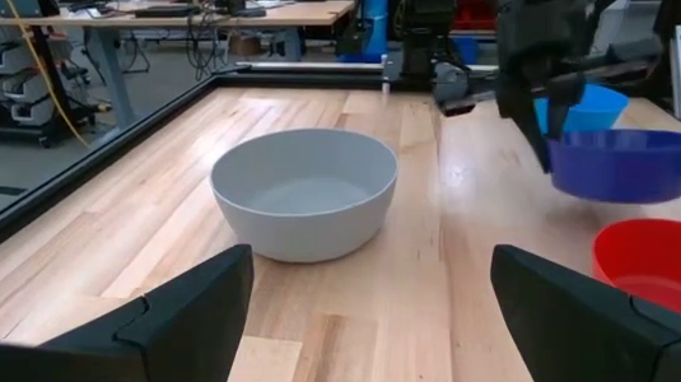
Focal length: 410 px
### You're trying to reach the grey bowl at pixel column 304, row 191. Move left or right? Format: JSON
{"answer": "left"}

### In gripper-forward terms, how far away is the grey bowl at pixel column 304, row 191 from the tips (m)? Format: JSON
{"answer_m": 0.301}

